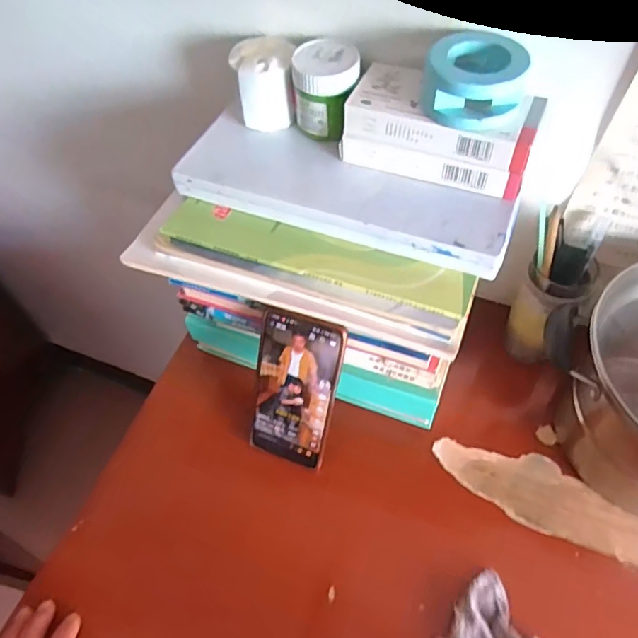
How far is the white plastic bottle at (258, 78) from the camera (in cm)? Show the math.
Edge pixels: (262, 35), (261, 131)
Actual span parallel to the image plane ~ 8.7 cm
Apparent span = sqrt((262 - 261)**2 + (131 - 35)**2) = 96 px
Focal length ~ 530 px
Distance from the camera = focal length * actual span / apparent span = 530 * 8.7 / 96 = 48.0 cm
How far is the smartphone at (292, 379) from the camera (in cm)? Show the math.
Edge pixels: (307, 316), (278, 455)
Actual span parallel to the image plane ~ 13.2 cm
Apparent span = sqrt((307 - 278)**2 + (455 - 316)**2) = 142 px
Distance from the camera = focal length * actual span / apparent span = 530 * 13.2 / 142 = 49.3 cm
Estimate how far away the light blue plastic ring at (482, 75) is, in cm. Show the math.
Edge pixels: (421, 81), (526, 81)
Actual span parallel to the image plane ~ 7.8 cm
Apparent span = 526 - 421 = 105 px
Distance from the camera = focal length * actual span / apparent span = 530 * 7.8 / 105 = 39.4 cm
